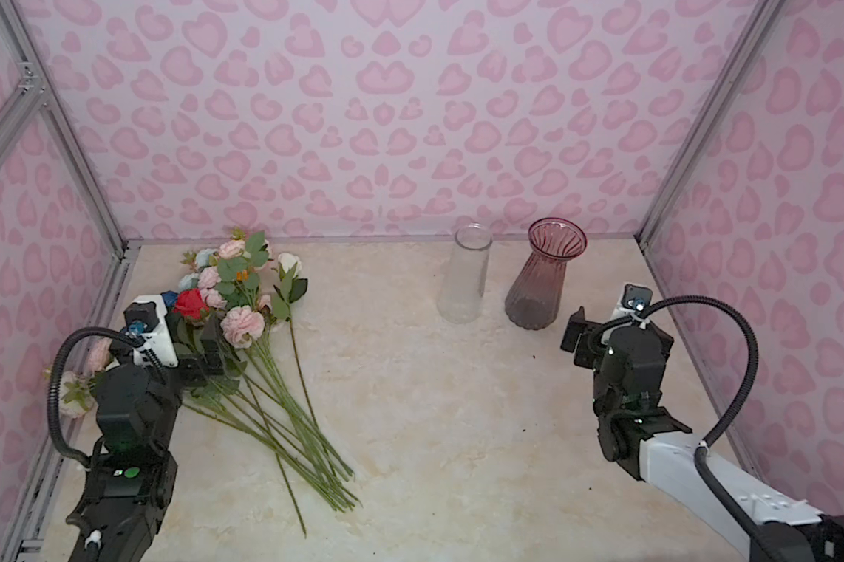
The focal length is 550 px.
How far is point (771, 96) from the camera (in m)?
0.91
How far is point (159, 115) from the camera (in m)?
1.04
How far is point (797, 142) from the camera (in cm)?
86.0
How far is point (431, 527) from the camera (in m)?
0.84
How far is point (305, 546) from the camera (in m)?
0.83
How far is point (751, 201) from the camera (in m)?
0.96
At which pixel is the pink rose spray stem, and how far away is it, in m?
(254, 397), 0.967 m
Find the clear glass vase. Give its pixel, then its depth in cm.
(460, 297), 109.1 cm
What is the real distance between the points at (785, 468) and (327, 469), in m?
0.74
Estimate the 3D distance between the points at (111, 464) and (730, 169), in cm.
110.7
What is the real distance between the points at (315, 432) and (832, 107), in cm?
91.8
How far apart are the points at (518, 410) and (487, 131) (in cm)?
53.0
